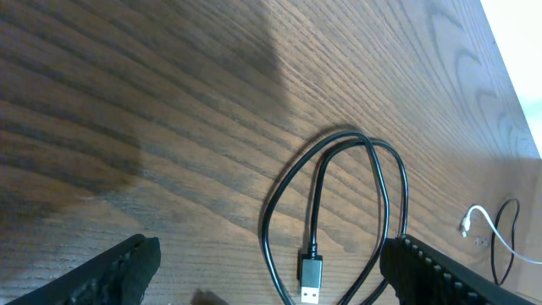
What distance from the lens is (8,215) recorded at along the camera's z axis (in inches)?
3.70

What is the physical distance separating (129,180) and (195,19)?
0.079m

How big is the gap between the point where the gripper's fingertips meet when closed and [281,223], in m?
0.082

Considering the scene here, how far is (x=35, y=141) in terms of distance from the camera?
0.316 feet

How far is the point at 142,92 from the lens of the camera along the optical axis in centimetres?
11.7

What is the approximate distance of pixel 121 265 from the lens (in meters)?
0.075

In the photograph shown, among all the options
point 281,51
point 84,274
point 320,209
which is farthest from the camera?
point 320,209

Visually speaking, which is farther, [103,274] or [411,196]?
[411,196]

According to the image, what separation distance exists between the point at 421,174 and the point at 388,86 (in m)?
0.121

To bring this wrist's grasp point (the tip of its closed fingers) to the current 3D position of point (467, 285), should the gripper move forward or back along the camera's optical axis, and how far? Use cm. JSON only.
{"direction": "back", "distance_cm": 3.2}

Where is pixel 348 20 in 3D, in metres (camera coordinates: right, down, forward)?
(0.054, -0.095, 0.198)

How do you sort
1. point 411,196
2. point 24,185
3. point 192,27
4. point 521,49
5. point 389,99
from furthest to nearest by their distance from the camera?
point 521,49
point 411,196
point 389,99
point 192,27
point 24,185

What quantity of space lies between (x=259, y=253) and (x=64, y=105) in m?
0.124

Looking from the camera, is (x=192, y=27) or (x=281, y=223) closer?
(x=192, y=27)

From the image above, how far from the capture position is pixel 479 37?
380 mm

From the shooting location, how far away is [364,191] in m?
0.233

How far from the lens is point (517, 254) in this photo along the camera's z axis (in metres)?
0.736

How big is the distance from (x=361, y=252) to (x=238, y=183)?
0.148 meters

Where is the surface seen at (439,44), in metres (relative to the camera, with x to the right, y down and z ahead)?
(0.182, -0.118, 0.299)

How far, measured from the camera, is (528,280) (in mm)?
827

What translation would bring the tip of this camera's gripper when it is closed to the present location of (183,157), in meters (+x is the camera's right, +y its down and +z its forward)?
(-0.042, -0.032, 0.036)

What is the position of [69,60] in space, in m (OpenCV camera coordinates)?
(-0.075, -0.034, 0.100)

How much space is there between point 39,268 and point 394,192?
264mm

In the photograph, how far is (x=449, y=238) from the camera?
1.258 ft

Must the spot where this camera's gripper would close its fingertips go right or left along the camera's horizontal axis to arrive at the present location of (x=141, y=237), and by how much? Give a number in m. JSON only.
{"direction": "left", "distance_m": 0.042}

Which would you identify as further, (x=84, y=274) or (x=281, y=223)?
(x=281, y=223)

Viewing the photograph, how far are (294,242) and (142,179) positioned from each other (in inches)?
4.27
